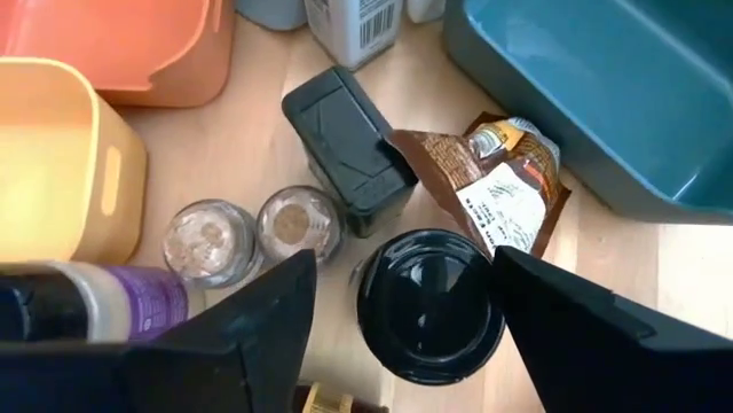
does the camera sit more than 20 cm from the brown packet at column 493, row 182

No.

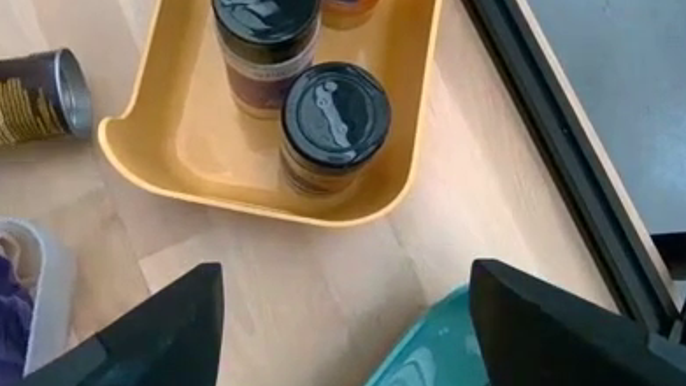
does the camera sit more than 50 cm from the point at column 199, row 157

No.

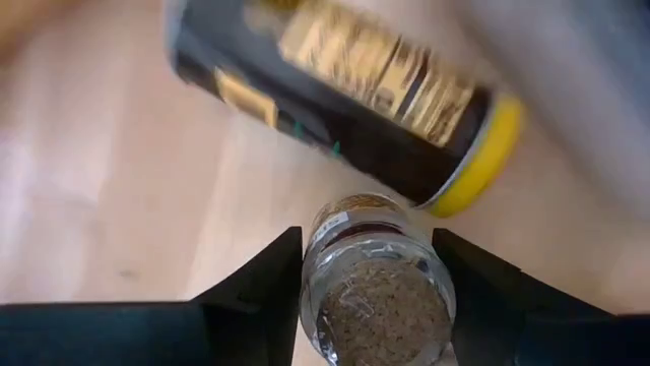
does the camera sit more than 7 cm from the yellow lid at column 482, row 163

Yes.

